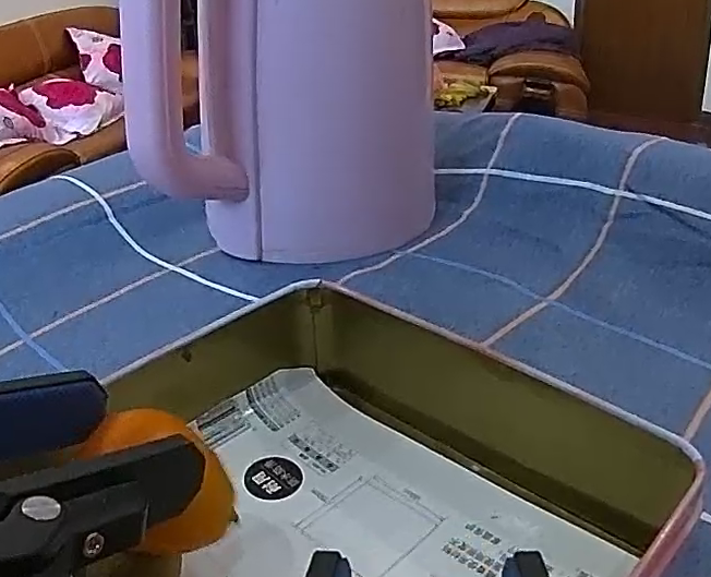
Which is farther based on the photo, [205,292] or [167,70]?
[205,292]

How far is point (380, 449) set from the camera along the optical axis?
0.714 ft

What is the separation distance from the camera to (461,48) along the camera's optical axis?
3.199 m

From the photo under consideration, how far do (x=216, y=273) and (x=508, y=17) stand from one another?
3.520 meters

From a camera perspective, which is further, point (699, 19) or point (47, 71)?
point (699, 19)

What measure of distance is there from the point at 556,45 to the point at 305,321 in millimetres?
3394

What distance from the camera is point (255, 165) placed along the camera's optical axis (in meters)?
0.334

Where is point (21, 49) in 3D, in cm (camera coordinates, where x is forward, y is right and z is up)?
(251.9, -144.5, 107.6)

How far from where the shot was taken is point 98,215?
1.262 feet

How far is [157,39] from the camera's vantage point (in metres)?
0.266

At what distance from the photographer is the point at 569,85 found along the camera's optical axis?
9.780ft

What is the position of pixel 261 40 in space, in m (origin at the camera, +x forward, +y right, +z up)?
(0.304, -0.046, 0.119)

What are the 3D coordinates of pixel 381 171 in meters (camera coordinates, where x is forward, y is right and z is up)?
(0.346, 0.013, 0.061)

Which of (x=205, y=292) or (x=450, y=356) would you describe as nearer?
(x=450, y=356)

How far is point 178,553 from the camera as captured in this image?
0.489 feet

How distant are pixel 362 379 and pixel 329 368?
0.051 ft

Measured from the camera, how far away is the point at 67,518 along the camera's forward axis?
103mm

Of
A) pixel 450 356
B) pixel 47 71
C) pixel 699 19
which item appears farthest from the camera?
pixel 699 19

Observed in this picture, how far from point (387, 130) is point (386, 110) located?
0.035 feet

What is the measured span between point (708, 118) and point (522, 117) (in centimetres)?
407.0

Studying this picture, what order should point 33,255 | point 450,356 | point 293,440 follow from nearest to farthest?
1. point 450,356
2. point 293,440
3. point 33,255

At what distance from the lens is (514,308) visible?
299mm
